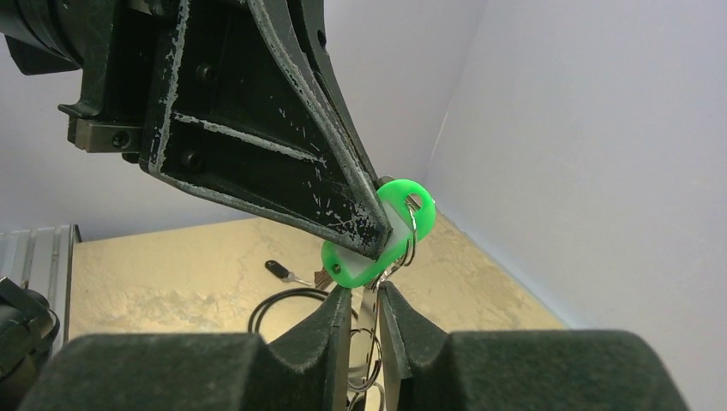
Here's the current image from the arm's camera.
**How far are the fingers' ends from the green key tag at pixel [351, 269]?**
1.7 centimeters

